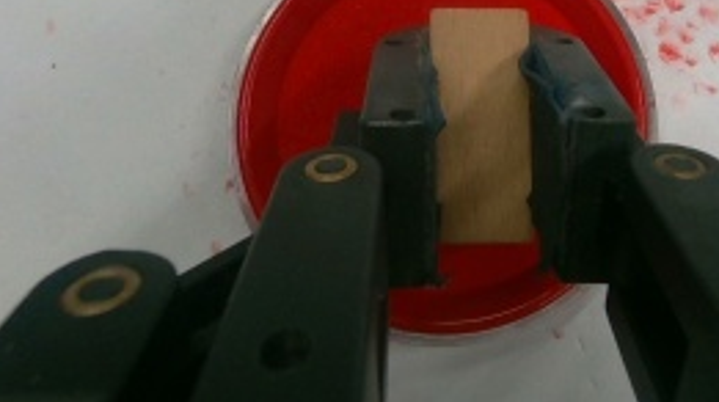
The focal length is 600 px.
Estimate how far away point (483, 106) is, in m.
0.100
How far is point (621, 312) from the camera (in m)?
0.083
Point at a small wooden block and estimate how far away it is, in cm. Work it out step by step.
Pixel: (477, 34)
Endpoints: (478, 8), (483, 239)
Size in pixels = √((483 - 478)² + (239 - 8)²) = 231 px
Actual size ≈ 3.9 cm
Depth = focal length × actual size / size in pixels = 600 × 3.9 / 231 = 10.1 cm
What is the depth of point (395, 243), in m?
0.083
